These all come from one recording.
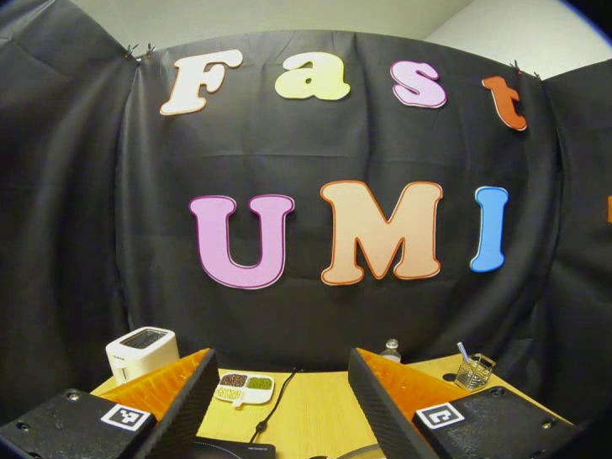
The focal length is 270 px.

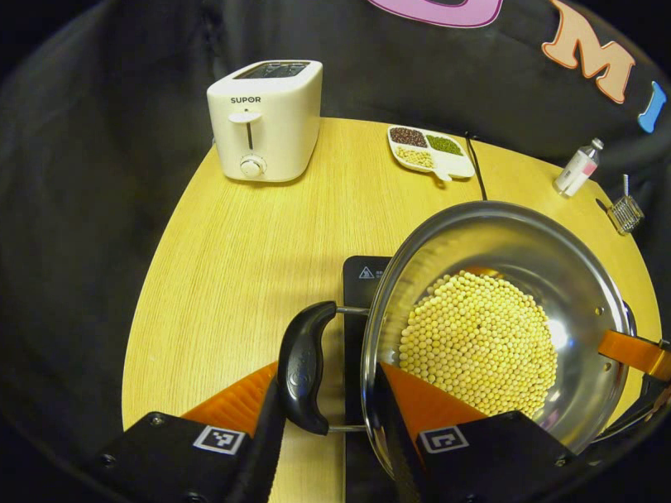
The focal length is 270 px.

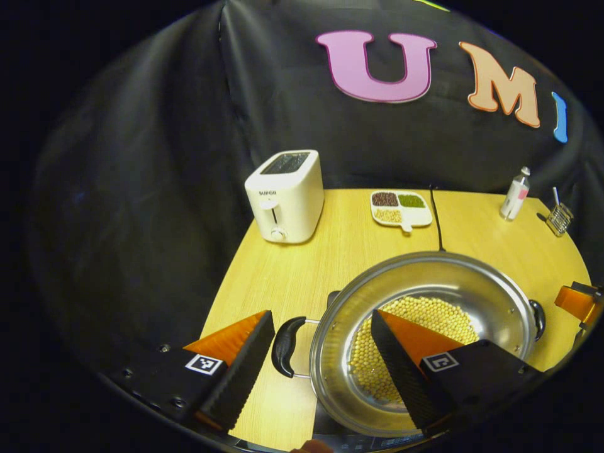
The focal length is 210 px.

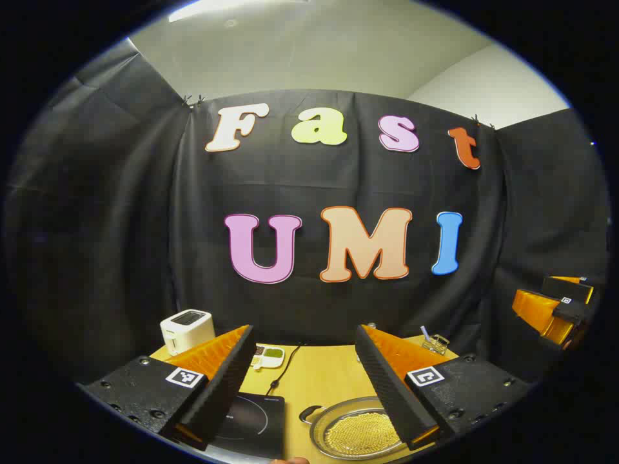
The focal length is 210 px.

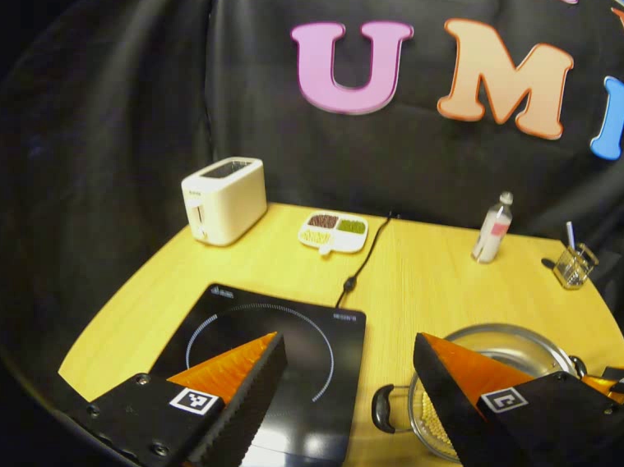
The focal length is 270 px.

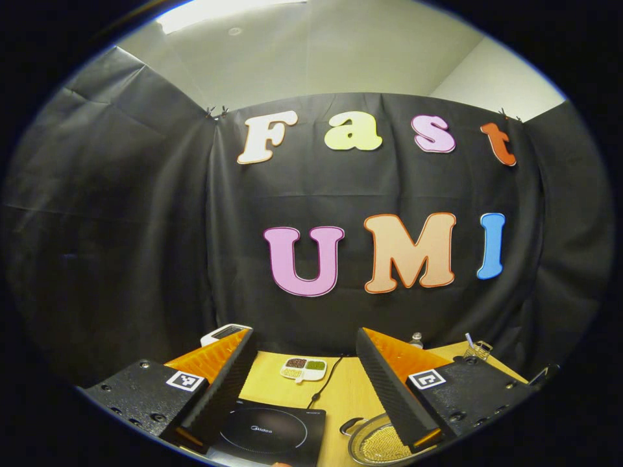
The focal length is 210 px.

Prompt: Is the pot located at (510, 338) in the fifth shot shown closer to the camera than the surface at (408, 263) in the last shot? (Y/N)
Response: Y.

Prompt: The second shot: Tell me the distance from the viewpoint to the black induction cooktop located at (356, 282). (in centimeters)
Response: 22.4 centimeters.

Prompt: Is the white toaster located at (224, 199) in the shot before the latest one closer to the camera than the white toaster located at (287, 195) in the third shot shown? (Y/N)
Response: N.

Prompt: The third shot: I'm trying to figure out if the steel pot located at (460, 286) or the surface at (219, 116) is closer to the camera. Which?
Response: The steel pot located at (460, 286).

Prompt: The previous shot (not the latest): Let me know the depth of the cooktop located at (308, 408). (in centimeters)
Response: 23.0 centimeters.

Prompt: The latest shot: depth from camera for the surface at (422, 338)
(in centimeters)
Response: 64.2 centimeters.

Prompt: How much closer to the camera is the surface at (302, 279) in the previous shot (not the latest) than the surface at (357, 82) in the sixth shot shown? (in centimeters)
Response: 32.6 centimeters.

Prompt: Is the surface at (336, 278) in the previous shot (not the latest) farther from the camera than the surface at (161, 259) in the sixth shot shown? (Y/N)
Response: N.

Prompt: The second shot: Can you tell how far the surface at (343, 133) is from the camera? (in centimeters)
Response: 45.4 centimeters.

